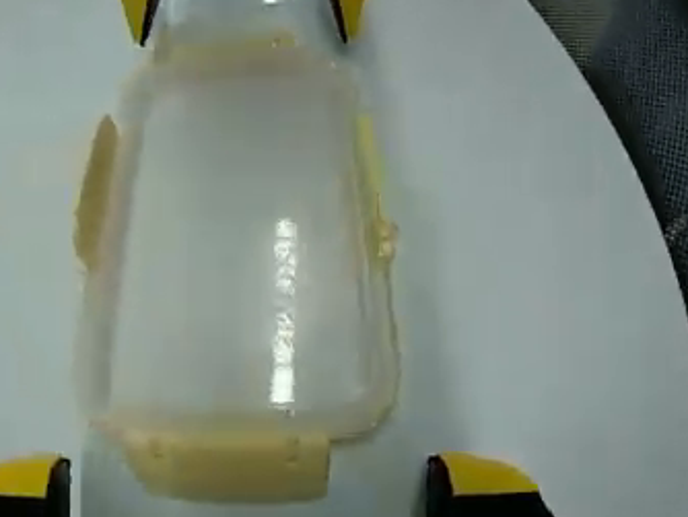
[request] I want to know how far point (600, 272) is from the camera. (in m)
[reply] 0.165m
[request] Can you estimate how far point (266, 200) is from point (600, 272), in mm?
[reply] 145mm
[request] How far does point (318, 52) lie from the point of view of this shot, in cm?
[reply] 21.2cm
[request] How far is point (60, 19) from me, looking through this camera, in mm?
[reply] 236mm
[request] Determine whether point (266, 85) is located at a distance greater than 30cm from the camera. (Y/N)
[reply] N
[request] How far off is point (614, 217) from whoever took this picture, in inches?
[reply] 7.0in
